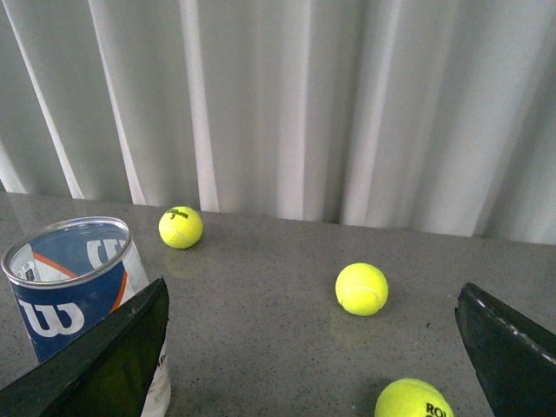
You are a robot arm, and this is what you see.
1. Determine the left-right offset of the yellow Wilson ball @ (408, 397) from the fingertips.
Roughly 0.105m right for the yellow Wilson ball @ (408, 397).
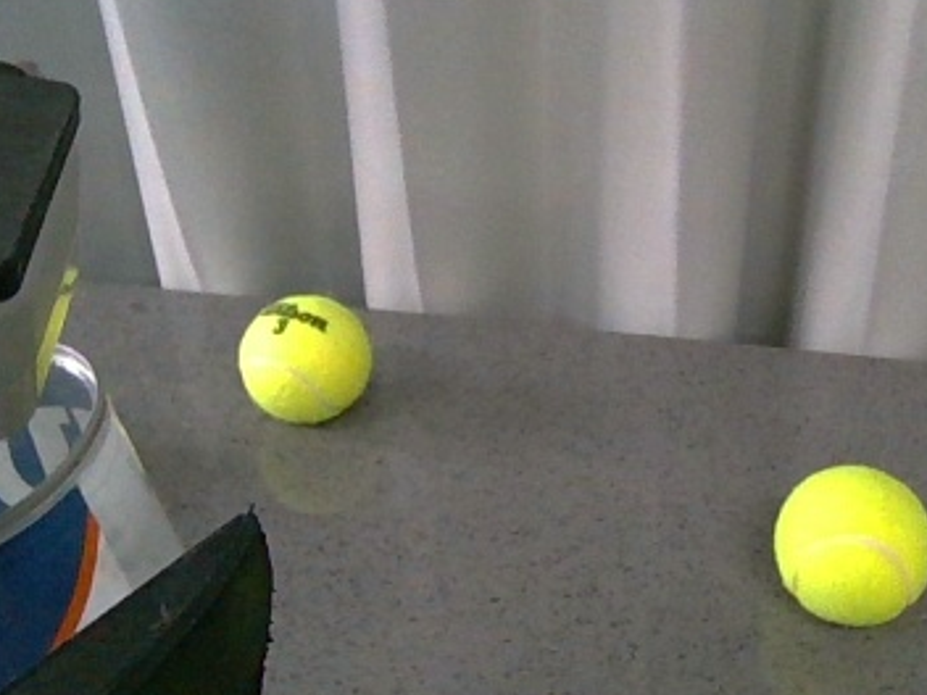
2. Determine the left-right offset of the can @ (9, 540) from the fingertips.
Roughly 0.122m left for the can @ (9, 540).
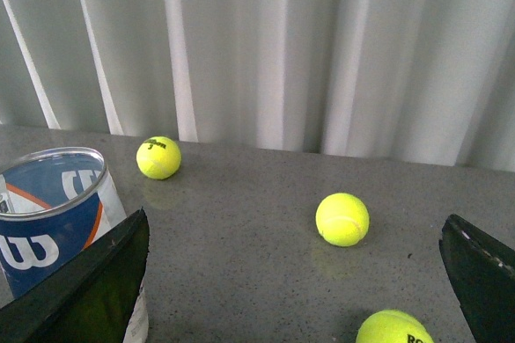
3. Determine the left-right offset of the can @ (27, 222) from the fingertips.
Roughly 0.140m left for the can @ (27, 222).
